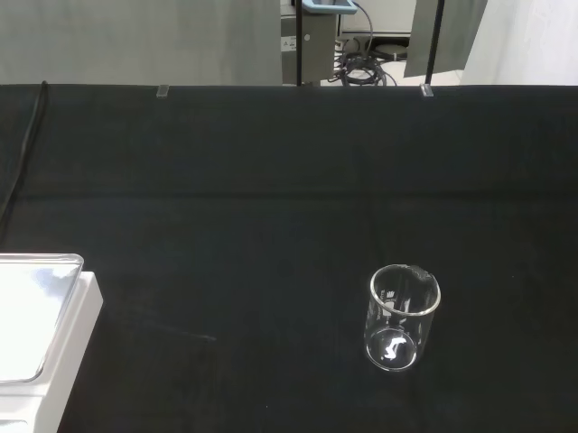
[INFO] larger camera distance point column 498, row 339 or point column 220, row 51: point column 220, row 51
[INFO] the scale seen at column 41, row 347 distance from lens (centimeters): 54.6
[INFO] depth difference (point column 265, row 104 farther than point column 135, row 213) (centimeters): 24.8
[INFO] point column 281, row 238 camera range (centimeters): 76.8
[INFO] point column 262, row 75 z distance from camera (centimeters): 182.0
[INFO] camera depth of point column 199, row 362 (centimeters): 61.3
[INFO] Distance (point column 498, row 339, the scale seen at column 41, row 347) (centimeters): 49.2
